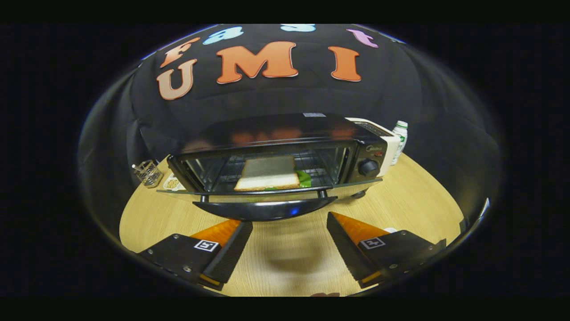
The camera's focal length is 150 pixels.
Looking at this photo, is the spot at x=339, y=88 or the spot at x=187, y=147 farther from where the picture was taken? the spot at x=339, y=88
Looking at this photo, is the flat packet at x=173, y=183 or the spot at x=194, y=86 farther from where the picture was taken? the spot at x=194, y=86
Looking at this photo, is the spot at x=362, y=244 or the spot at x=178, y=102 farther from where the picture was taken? the spot at x=178, y=102
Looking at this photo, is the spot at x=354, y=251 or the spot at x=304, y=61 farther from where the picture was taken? the spot at x=304, y=61
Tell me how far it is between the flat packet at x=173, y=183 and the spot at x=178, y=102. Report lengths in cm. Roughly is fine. 53 centimetres
